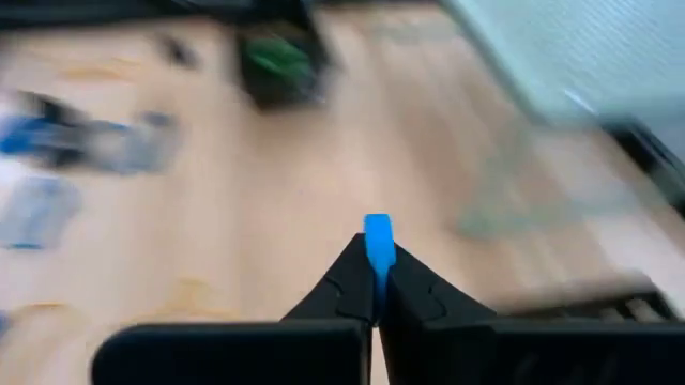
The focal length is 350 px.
Question: How far would I have to move to get from pixel <399, 229> to the blue strip at <378, 241> in a straight line in inches?
Answer: About 9.3 inches

Question: Which is the closer of the two, pixel <599, 202> or the blue strip at <378, 241>?
Answer: The blue strip at <378, 241>

Question: So how far away from us is pixel <97, 222> in this picture in inches?
Answer: About 12.4 inches

